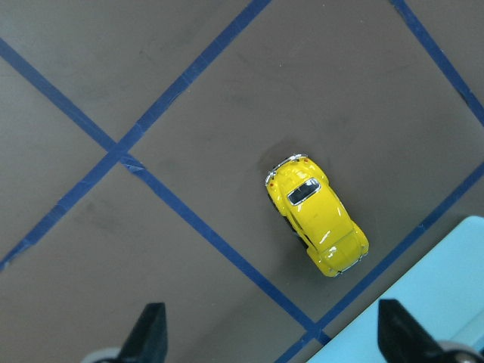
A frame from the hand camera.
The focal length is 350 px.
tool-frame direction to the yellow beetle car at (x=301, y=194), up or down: up
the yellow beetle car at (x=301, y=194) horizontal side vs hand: right
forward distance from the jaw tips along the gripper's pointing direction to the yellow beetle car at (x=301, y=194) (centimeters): 11.2
